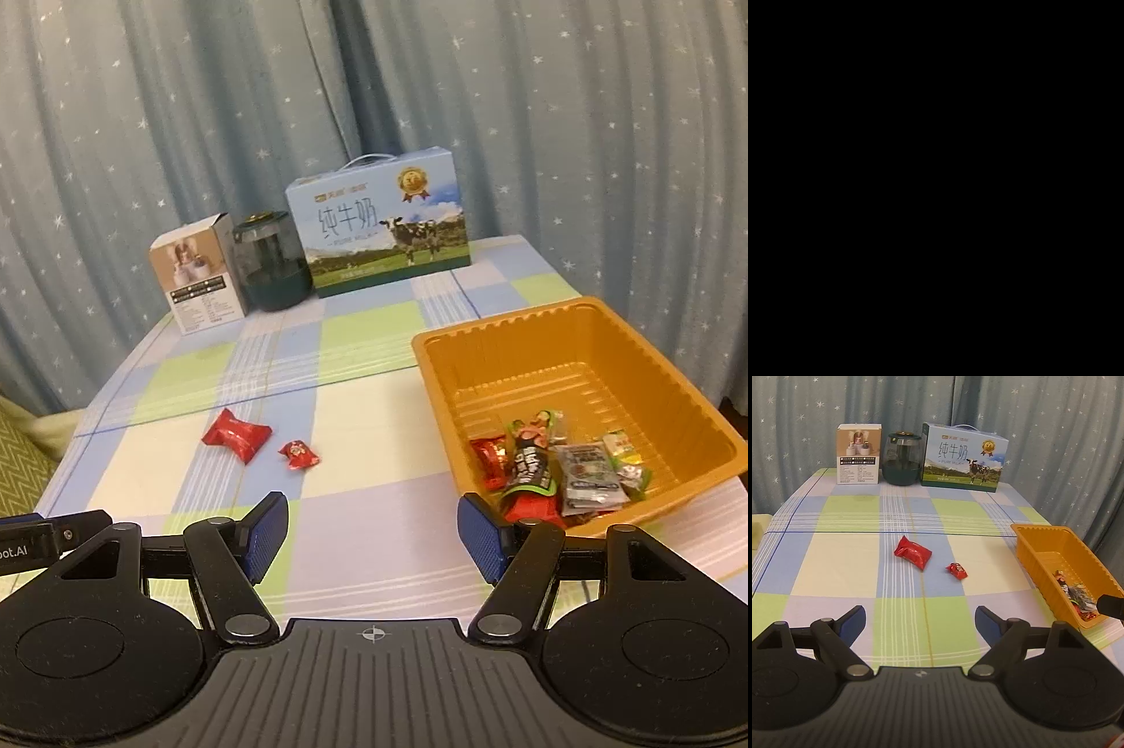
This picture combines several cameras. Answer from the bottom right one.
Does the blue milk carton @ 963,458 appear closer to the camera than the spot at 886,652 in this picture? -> No.
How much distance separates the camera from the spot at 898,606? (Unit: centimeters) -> 31.7 cm.
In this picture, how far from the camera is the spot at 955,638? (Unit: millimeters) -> 293 mm.
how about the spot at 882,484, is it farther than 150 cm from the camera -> No.
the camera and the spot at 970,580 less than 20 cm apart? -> No.
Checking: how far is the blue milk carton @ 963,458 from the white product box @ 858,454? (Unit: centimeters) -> 32.8 cm.
